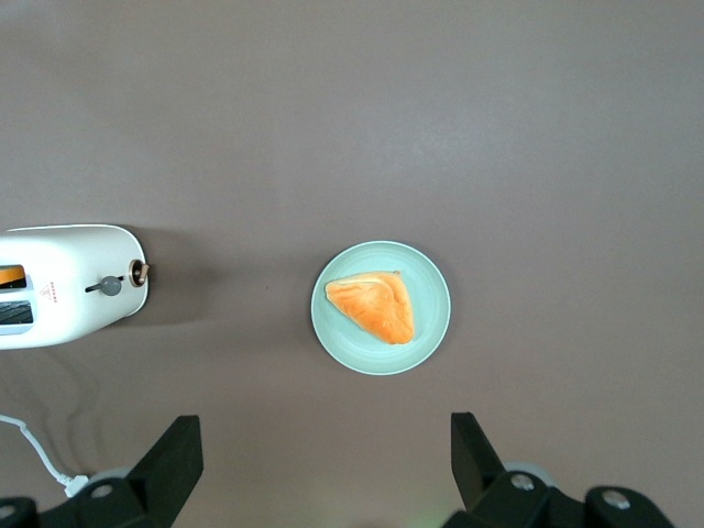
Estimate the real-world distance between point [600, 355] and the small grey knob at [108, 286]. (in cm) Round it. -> 69 centimeters
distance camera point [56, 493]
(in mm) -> 682 millimeters
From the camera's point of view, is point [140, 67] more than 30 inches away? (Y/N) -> N
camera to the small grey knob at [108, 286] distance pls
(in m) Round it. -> 0.50 meters
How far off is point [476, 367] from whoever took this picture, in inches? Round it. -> 25 inches
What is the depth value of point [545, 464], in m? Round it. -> 0.67 meters
